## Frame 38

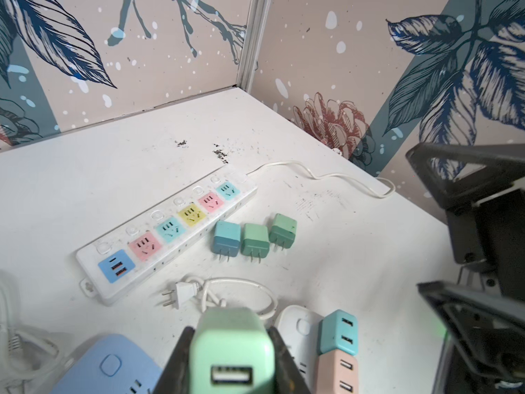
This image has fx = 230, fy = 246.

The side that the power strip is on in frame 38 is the left.
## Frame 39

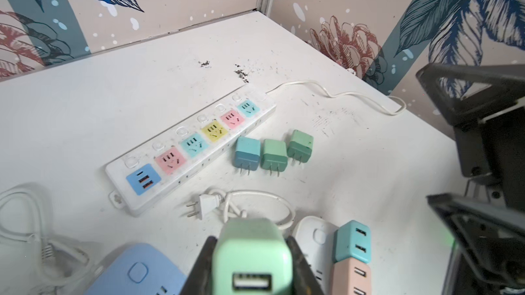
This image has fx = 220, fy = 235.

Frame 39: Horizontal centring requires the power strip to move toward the right.
